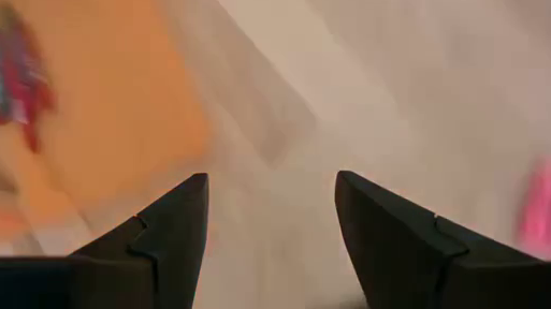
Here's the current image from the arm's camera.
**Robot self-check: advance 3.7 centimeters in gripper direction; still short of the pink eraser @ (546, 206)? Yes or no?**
yes

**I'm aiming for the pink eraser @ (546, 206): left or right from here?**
right

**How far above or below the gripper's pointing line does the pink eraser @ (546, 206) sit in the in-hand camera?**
6.2 centimeters down

